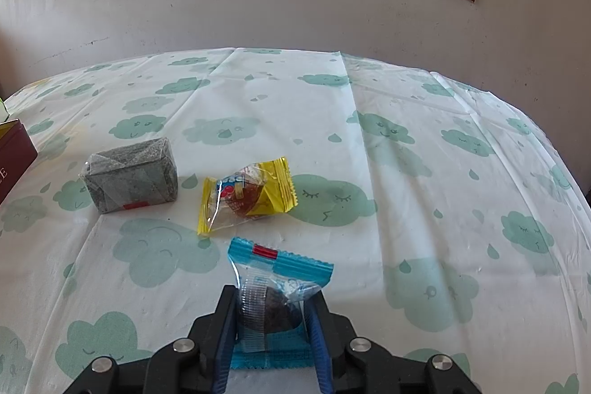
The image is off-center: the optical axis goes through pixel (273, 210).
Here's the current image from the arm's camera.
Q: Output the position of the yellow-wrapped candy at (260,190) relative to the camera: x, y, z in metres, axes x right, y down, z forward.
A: [-0.004, -0.016, 0.148]
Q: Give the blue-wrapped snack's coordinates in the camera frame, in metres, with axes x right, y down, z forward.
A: [0.003, 0.024, 0.107]
